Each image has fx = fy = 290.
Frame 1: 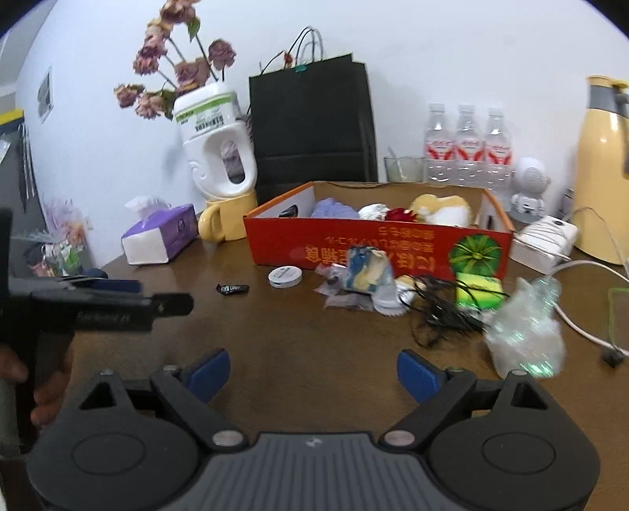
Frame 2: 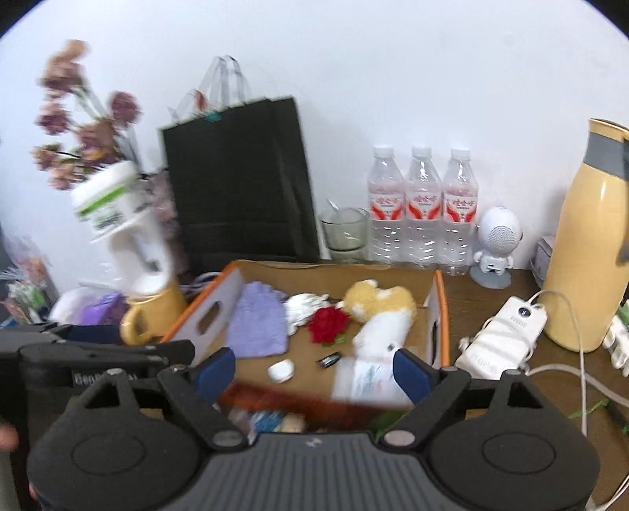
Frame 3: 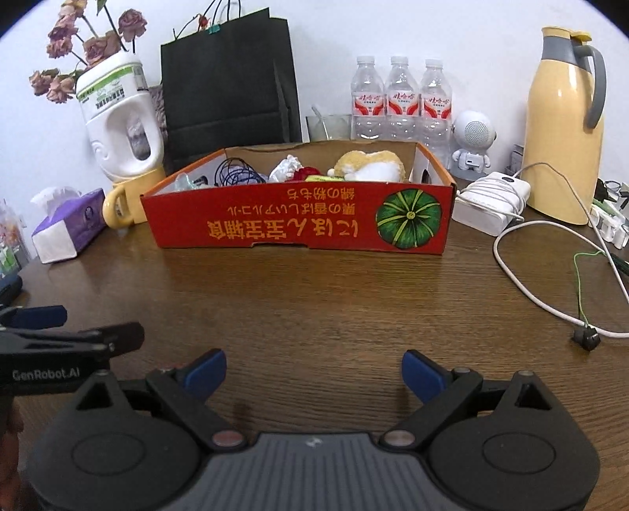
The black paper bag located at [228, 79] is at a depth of 40.1cm.
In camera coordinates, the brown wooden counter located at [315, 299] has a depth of 22.1cm.
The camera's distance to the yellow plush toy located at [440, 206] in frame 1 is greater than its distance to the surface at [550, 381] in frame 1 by 23.5cm.
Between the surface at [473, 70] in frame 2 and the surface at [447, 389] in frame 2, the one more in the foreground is the surface at [447, 389] in frame 2.
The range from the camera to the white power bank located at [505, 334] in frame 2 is 30.1cm.
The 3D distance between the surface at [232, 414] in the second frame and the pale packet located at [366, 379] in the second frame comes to 15.7cm.
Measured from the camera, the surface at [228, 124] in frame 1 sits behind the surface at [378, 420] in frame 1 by 23.9cm.
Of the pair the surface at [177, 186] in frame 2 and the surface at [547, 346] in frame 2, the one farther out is the surface at [177, 186] in frame 2.
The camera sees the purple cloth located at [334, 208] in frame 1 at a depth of 49.2cm.
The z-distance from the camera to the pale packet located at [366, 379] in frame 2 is 27.8cm.
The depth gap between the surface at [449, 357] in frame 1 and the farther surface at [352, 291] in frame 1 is 8.9cm.
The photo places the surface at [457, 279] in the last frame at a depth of 22.5cm.
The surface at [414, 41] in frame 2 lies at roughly 31.6cm from the camera.
